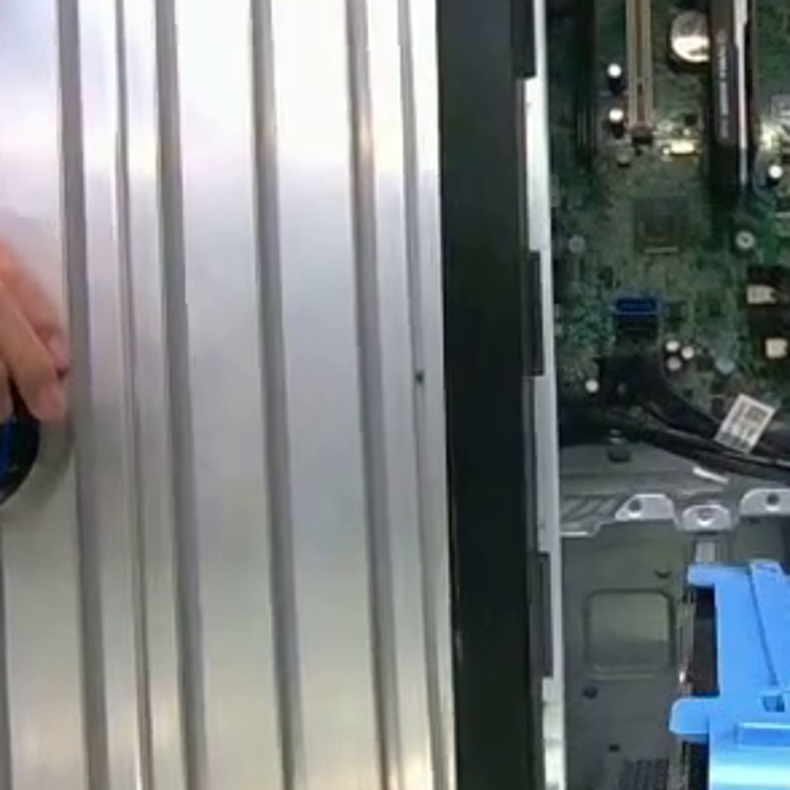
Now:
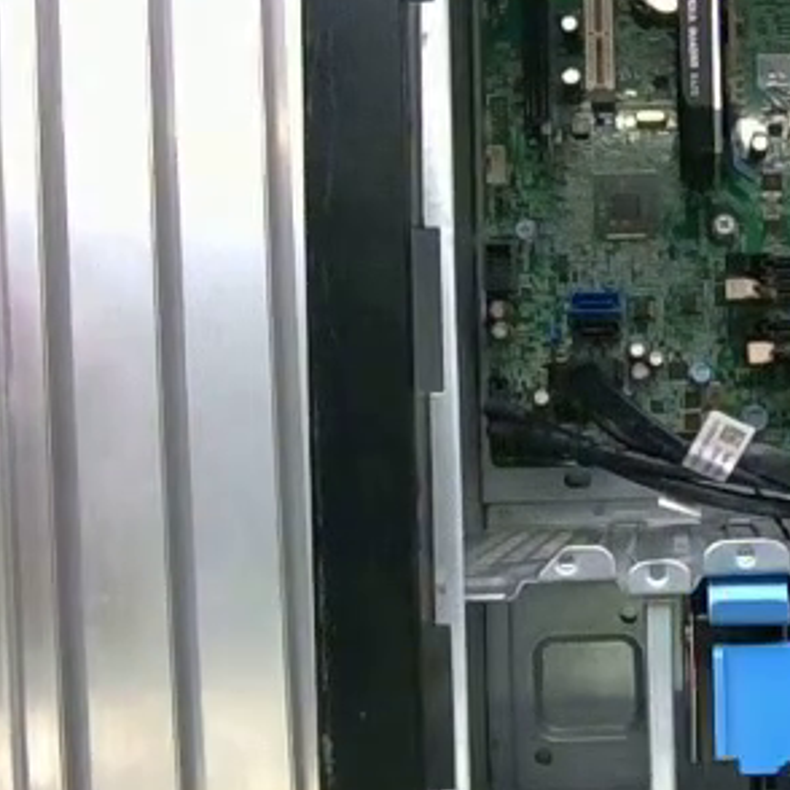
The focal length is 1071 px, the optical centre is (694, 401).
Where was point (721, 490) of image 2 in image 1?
[746, 460]
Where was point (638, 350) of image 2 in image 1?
[672, 346]
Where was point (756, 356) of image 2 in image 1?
[773, 350]
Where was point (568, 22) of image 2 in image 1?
[613, 70]
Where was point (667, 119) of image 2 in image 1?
[696, 150]
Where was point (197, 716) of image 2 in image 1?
[294, 658]
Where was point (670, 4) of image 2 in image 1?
[700, 54]
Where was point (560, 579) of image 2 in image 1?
[630, 519]
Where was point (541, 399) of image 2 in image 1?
[592, 387]
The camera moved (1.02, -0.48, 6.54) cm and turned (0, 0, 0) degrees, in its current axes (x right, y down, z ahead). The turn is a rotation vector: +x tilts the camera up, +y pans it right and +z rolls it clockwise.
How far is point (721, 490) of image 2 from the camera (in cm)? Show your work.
Match in image 1: (746, 460)
Lens distortion: small
Without the rotation = (746, 460) rotated by (0, 0, 0) degrees = (746, 460)
Shift in y = 460 - 490 = -30 px
Pixels from centre = 460 - 401 = 59 px
Depth = (focal length · move down - pixels from centre · move ahead) / shift = (1071 · (-0.48) - 59 · 6.54) / (-30) = (-514.08 - 385.86) / (-30) = -899.94 / (-30) = 30.0 cm
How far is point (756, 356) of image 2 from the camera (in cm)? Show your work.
Match in image 1: (773, 350)
Lens distortion: small
Without the rotation = (773, 350) rotated by (0, 0, 0) degrees = (773, 350)
Shift in x = 773 - 756 = 17 px
Pixels from centre = 773 - 694 = 79 px
Depth = (focal length · move right - pixels from centre · move ahead) / shift = (1071 · 1.02 - 79 · 6.54) / 17 = (1092.42 - 516.66) / 17 = 575.76 / 17 = 33.9 cm
